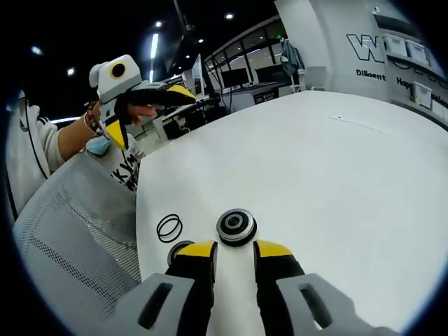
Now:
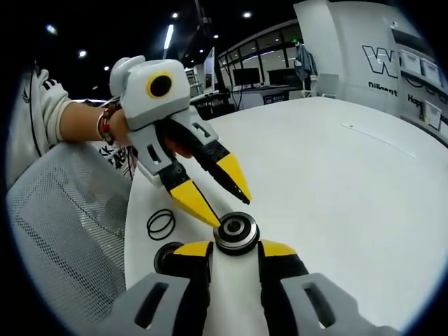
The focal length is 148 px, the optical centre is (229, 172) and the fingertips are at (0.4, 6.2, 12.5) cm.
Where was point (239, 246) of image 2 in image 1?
[239, 238]
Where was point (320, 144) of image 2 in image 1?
[309, 139]
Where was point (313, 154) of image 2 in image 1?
[303, 149]
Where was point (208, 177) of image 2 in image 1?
[206, 181]
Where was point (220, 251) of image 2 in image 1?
[223, 243]
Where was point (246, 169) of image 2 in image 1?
[240, 169]
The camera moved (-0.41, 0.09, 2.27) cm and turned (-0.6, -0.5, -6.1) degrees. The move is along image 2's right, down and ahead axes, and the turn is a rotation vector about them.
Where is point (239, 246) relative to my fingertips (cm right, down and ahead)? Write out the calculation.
Match in image 1: (239, 238)
Lens distortion: too large to triangulate
Estimated depth ≈ 11.7 cm
Right of the camera ≈ 0.8 cm
Down from the camera ≈ 6.5 cm
Offset = (right, down, depth) − fingertips = (0.8, 6.5, 11.7) − (0.4, 6.2, 12.5) = (0.4, 0.3, -0.8) cm
If I closed now, would that point be between the fingertips? yes
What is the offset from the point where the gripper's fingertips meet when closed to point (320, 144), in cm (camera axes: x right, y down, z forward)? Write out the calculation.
Match in image 1: (309, 139)
Lens distortion: too large to triangulate
Estimated depth ≈ 26.6 cm
Right of the camera ≈ 19.0 cm
Down from the camera ≈ -5.8 cm
Offset = (right, down, depth) − fingertips = (19.0, -5.8, 26.6) − (0.4, 6.2, 12.5) = (18.6, -12.0, 14.1) cm
If I closed now, would that point be between the fingertips? no
